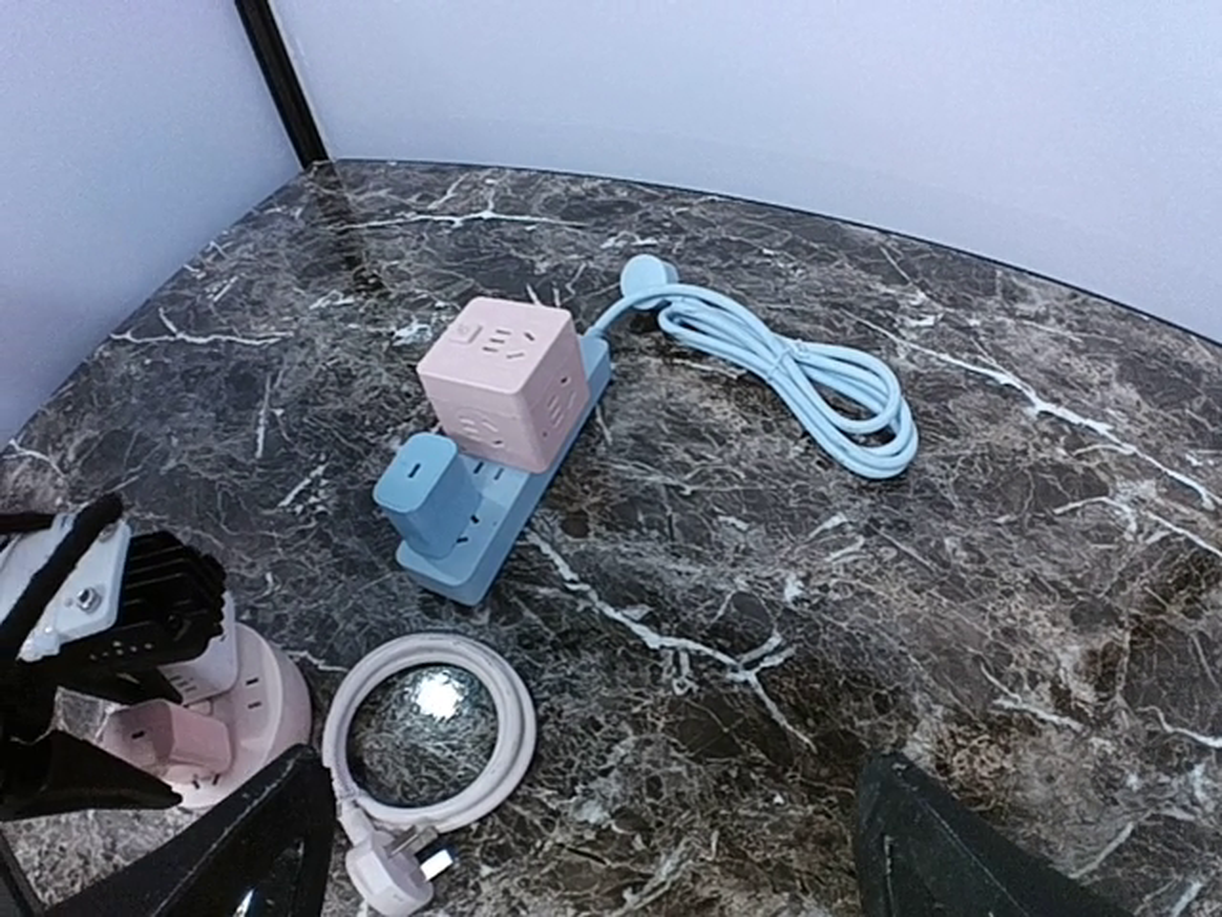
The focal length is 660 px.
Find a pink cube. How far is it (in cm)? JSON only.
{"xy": [503, 373], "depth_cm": 29.2}
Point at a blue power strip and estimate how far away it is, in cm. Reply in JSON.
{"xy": [461, 511], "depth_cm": 30.6}
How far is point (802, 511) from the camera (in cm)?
32.5
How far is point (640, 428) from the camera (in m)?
0.375
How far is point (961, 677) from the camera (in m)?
0.255
